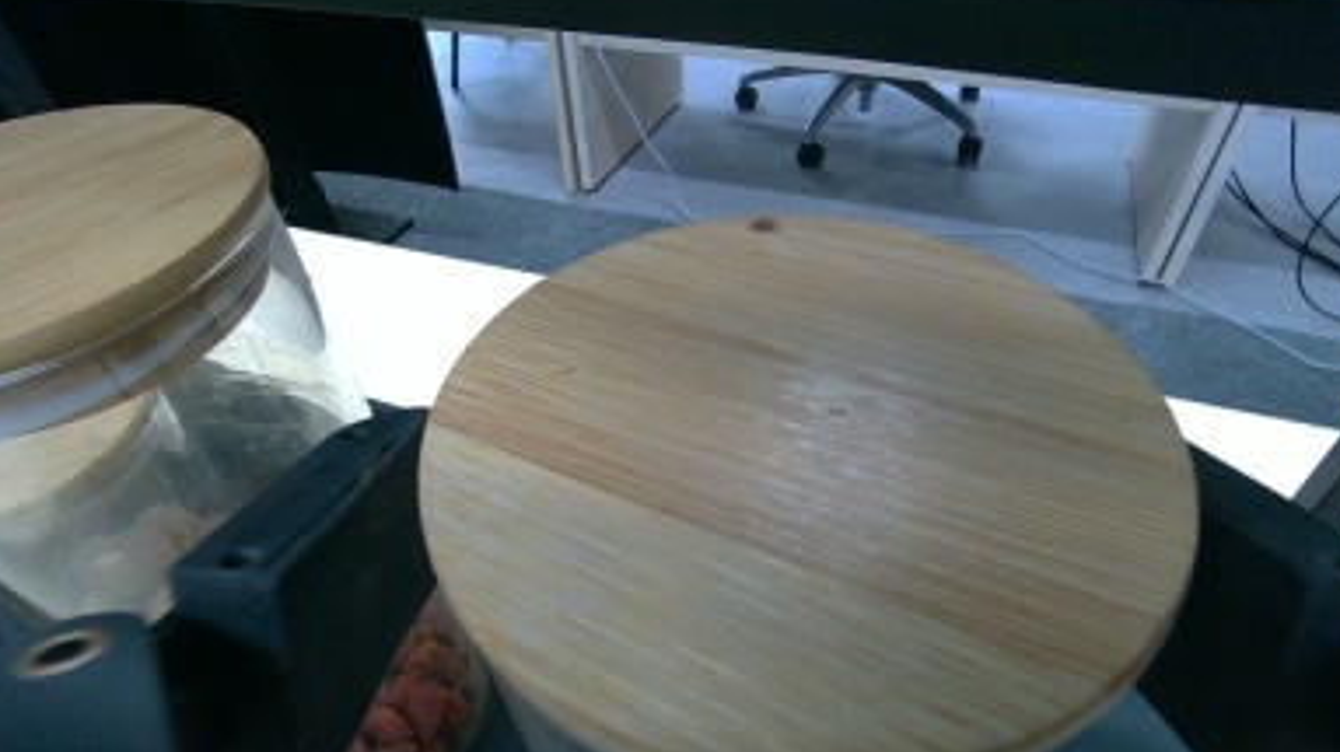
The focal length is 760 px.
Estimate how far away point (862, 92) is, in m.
2.006
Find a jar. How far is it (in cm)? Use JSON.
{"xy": [141, 386], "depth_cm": 9.7}
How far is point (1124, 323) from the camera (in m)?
1.381
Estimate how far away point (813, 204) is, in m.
1.713
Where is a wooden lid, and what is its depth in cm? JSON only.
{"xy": [813, 480], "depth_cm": 6.2}
